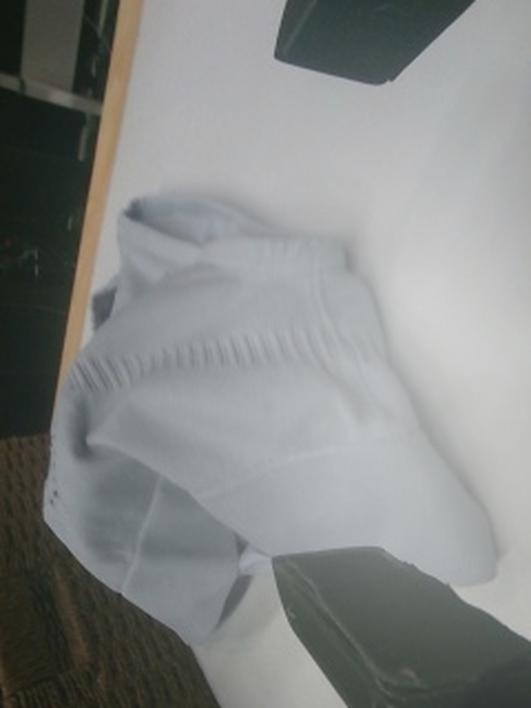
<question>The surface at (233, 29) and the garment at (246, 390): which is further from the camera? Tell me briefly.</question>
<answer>The surface at (233, 29), it's more distant.</answer>
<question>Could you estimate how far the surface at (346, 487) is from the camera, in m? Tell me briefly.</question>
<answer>The depth is 0.187 m.</answer>
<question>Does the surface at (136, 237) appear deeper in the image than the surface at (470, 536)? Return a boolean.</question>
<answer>true</answer>
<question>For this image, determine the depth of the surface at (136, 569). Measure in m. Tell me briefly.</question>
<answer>Approximately 0.233 m.</answer>
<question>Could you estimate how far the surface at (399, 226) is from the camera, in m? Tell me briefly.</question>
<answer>I'd estimate 0.201 m.</answer>
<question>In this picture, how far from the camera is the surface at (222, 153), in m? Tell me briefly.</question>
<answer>0.293 m from the camera.</answer>
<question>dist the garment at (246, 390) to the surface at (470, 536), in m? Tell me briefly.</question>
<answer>Straight line: 0.098 m.</answer>
